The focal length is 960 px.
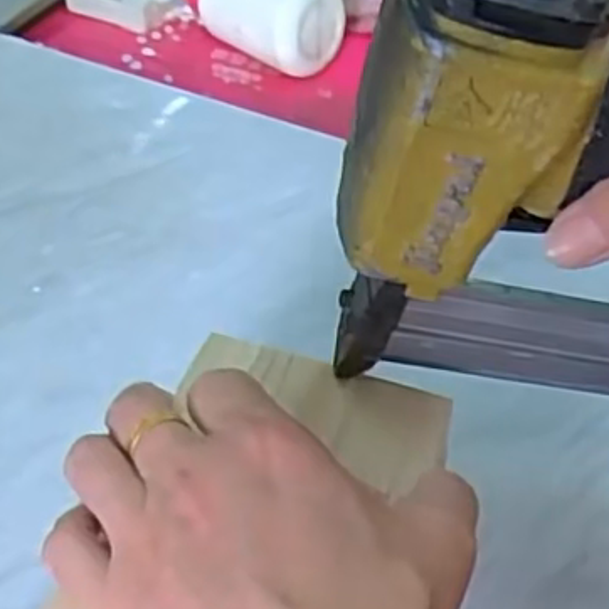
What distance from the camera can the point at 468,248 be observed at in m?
0.295

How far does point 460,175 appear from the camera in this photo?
0.890ft

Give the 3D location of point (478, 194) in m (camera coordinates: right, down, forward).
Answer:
(0.051, -0.032, 0.278)

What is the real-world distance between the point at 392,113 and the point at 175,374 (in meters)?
0.223

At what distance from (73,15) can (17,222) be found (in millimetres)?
253

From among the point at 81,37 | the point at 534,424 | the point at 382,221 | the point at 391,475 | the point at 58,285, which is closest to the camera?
the point at 382,221

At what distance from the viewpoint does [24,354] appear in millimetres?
462

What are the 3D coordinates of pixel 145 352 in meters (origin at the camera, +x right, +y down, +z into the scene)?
(-0.075, 0.023, 0.462)

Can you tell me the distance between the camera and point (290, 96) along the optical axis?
2.145ft

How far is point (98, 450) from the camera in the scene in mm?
309

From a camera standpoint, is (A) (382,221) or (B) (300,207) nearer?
(A) (382,221)

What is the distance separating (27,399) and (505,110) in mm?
275

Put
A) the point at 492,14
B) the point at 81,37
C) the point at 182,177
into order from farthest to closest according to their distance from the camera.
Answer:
1. the point at 81,37
2. the point at 182,177
3. the point at 492,14

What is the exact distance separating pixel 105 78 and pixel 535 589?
425 mm

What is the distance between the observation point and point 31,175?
55.7 centimetres

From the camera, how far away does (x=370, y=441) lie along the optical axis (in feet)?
1.172

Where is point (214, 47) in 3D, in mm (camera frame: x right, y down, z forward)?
(-64, -183, 692)

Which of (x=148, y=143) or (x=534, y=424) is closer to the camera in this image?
(x=534, y=424)

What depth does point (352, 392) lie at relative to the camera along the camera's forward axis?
0.366 metres

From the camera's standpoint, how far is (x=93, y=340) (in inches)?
18.42

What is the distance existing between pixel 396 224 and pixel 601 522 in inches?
7.35

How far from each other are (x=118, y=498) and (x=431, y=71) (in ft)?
0.511

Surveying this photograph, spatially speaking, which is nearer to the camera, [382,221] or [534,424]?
[382,221]
